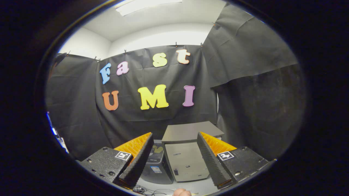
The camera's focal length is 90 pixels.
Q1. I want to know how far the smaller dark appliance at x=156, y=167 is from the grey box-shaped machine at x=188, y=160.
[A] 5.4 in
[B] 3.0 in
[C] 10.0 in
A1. C

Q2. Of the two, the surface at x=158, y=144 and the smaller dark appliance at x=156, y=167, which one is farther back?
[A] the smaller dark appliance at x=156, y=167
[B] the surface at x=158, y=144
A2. B

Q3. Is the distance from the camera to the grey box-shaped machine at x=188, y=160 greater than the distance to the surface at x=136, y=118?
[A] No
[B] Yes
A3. A

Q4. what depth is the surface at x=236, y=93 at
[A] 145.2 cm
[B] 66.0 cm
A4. B

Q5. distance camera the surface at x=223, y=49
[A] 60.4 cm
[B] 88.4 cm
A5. A

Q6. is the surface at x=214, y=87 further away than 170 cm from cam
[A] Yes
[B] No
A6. B

